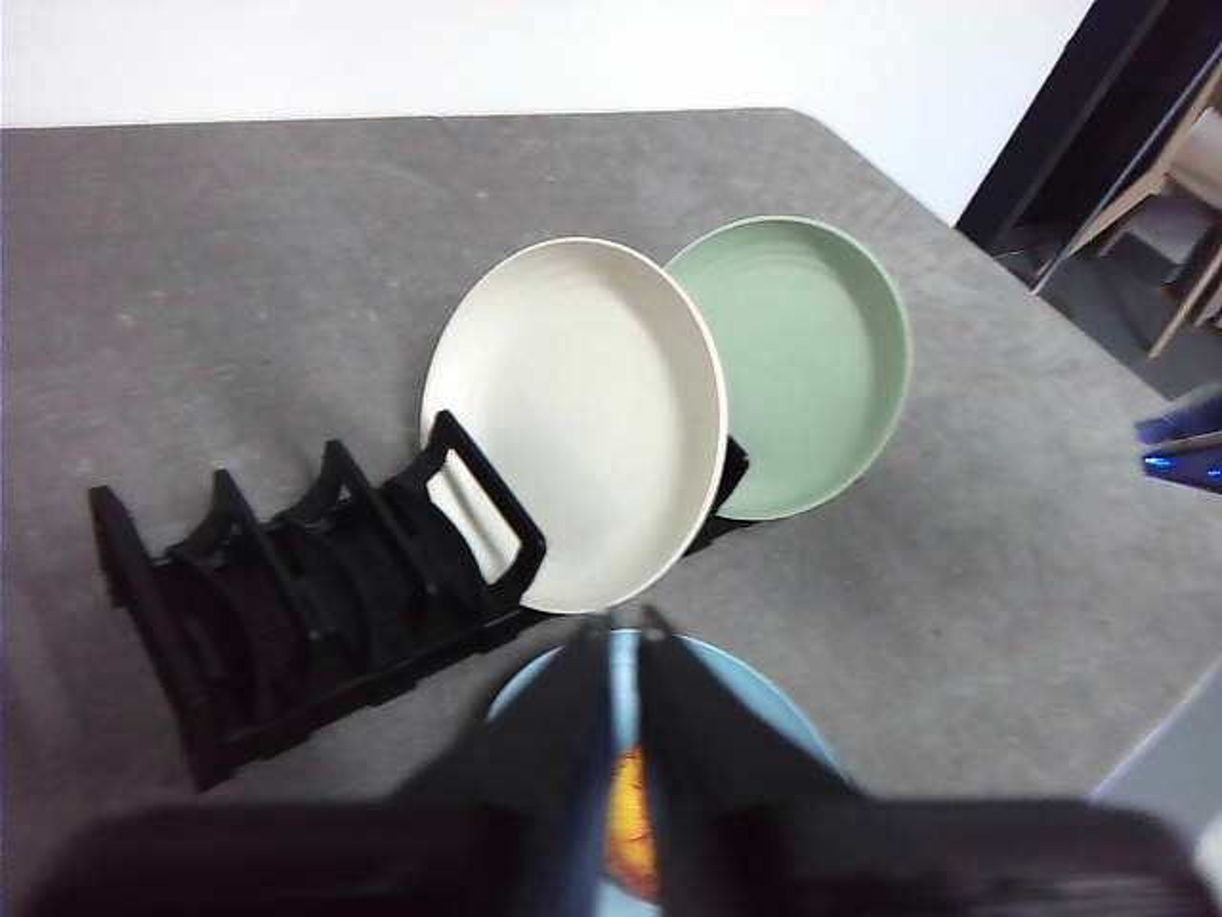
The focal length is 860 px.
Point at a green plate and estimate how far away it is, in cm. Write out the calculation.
Pixel: (804, 314)
Endpoints: (770, 216), (831, 498)
Size in the image = sqrt((831 - 770)^2 + (498 - 216)^2) = 289 px
Real size ≈ 18.7 cm
Depth = focal length * real size / size in the image = 860 * 18.7 / 289 = 55.6 cm
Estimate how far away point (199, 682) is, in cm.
34.0
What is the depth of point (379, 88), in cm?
80.7
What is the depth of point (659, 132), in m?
0.993
